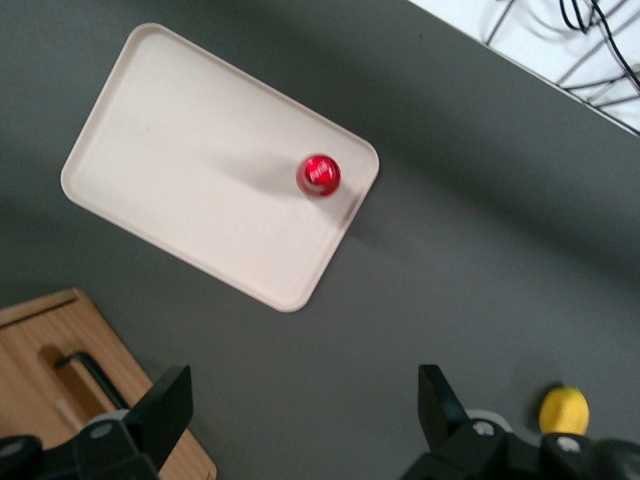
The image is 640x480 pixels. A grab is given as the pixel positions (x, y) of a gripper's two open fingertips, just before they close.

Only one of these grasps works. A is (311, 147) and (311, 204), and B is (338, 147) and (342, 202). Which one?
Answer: A

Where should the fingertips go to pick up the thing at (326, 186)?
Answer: [[290, 164], [345, 190]]

